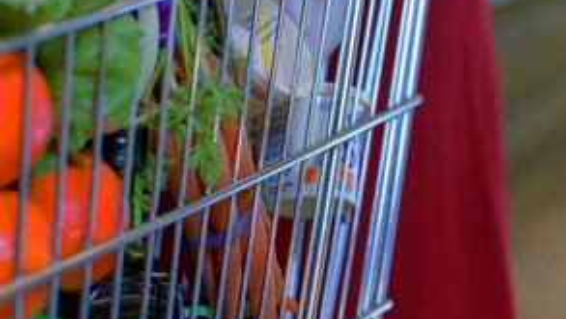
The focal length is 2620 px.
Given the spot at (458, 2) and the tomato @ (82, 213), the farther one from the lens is the spot at (458, 2).
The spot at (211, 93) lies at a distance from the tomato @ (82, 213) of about 0.4 feet.
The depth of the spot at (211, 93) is 5.7 feet.
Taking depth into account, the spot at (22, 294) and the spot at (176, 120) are 0.6 feet apart.
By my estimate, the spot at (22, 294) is 5.2 feet from the camera.
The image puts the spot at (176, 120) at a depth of 5.6 feet.
